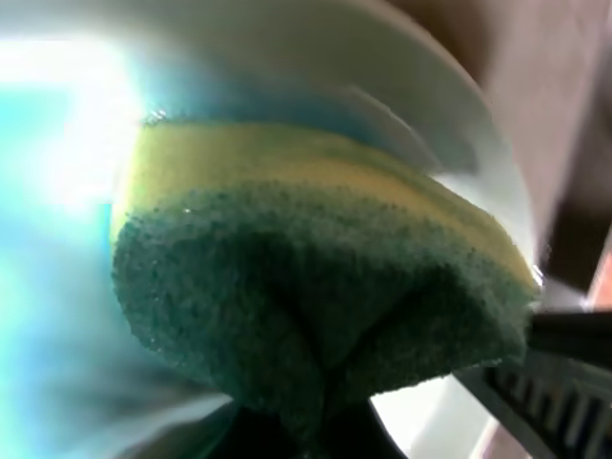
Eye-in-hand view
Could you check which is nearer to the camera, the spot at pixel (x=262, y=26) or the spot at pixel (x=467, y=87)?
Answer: That's the spot at pixel (x=262, y=26).
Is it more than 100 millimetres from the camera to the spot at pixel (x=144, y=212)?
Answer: No
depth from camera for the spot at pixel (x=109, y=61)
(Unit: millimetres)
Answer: 64 millimetres, roughly.
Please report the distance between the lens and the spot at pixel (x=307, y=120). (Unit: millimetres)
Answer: Maybe 84 millimetres.
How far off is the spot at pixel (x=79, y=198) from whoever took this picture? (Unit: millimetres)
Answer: The spot at pixel (x=79, y=198) sits about 72 millimetres away.
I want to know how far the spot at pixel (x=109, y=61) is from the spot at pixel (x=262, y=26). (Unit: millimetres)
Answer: Around 26 millimetres, point to point.
